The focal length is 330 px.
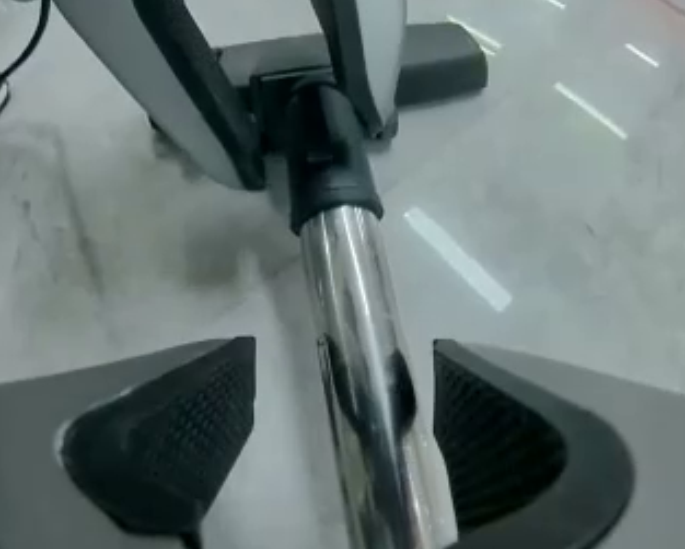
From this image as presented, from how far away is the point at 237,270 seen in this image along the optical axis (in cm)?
18.6

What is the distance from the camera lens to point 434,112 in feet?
0.703

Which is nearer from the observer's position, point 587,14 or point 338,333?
point 338,333

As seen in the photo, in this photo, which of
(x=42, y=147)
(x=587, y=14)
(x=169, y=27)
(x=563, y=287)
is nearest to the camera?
(x=169, y=27)

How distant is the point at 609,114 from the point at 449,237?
191mm

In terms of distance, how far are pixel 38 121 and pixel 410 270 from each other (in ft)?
1.233

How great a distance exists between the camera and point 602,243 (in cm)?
17.8

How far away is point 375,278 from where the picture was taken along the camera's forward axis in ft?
0.394

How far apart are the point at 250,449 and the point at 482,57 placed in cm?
28.5

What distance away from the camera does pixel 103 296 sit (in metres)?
0.183

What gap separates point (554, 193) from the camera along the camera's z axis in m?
0.190

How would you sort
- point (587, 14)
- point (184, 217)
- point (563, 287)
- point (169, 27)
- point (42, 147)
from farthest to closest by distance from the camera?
point (587, 14)
point (42, 147)
point (184, 217)
point (563, 287)
point (169, 27)

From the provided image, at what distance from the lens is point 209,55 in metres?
0.110

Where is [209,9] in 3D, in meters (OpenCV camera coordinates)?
(-0.156, -0.291, 0.277)

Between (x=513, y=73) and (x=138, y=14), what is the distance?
27.5 centimetres

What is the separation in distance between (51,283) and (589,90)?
0.446 meters

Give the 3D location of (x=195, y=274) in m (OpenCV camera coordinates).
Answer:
(-0.085, 0.003, 0.186)

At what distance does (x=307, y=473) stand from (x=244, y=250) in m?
0.121

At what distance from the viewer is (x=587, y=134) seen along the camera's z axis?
203 millimetres

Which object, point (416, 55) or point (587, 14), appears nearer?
point (416, 55)

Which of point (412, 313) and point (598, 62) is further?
point (598, 62)

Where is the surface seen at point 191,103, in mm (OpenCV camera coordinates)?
(-58, -62, 106)

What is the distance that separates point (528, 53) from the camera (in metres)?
0.233
